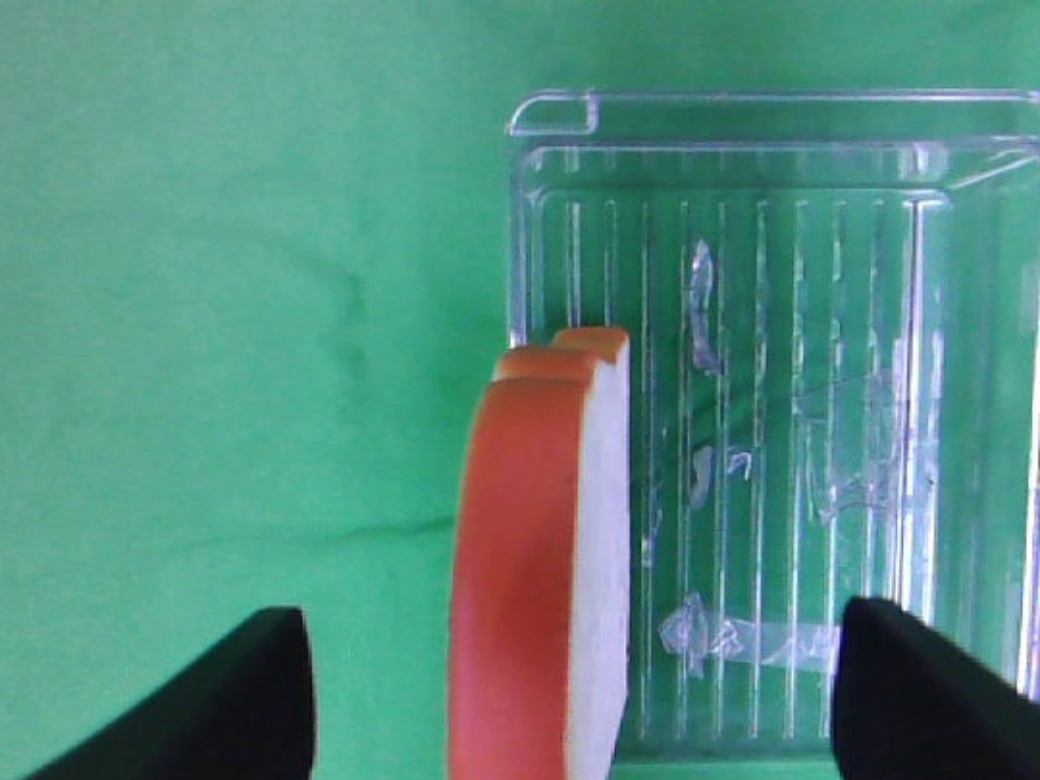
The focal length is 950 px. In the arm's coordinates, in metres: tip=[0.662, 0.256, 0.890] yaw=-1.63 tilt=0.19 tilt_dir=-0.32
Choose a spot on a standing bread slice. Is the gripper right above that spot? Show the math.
Standing bread slice: at (515, 636)
Where the gripper would land: (558, 598)
Offset right in the picture ≈ -0.007 m
Offset up in the picture ≈ -0.005 m
Picture right, in the arm's axes = (cos(yaw), sin(yaw)) = (cos(-1.63), sin(-1.63)) = (-0.059, -0.998)
Picture up, in the arm's axes = (-sin(yaw), cos(yaw)) = (0.998, -0.059)
Move = offset right × picture right + offset up × picture up = -0.007 × (-0.059, -0.998) + (-0.005) × (0.998, -0.059) = (-0.005, 0.007) m
Goal = tip + move = (0.662, 0.256) + (-0.005, 0.007) = (0.657, 0.263) m
Distance to move = √((-0.005)² + 0.007²) = 0.009 m
Lined up (within 0.02 m)? 0.009 < 0.02, so yes
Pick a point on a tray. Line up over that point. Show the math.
Tray: at (825, 287)
Where the gripper would land: (558, 598)
Offset right in the picture ≈ 0.084 m
Offset up in the picture ≈ 0.044 m
Picture right, in the arm's axes = (cos(yaw), sin(yaw)) = (cos(-1.63), sin(-1.63)) = (-0.059, -0.998)
Picture up, in the arm's axes = (-sin(yaw), cos(yaw)) = (0.998, -0.059)
Move = offset right × picture right + offset up × picture up = 0.084 × (-0.059, -0.998) + 0.044 × (0.998, -0.059) = (0.039, -0.086) m
Goal = tip + move = (0.662, 0.256) + (0.039, -0.086) = (0.701, 0.170) m
Distance to move = √(0.039² + (-0.086)²) = 0.094 m
Lined up before the move (within 0.02 m)? 0.094 ≥ 0.02, so no
